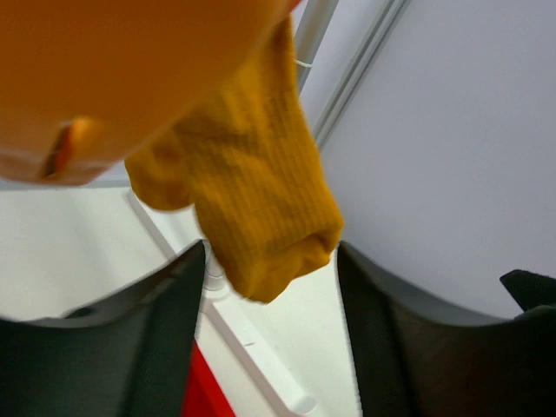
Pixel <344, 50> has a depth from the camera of 24.7 in.
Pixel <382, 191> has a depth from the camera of 26.2 in.
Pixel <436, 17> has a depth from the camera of 22.5 in.
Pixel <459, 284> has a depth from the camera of 22.8 in.
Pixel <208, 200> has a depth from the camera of 4.6 in.
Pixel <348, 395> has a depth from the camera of 15.5 in.
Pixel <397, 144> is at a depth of 25.0 in.
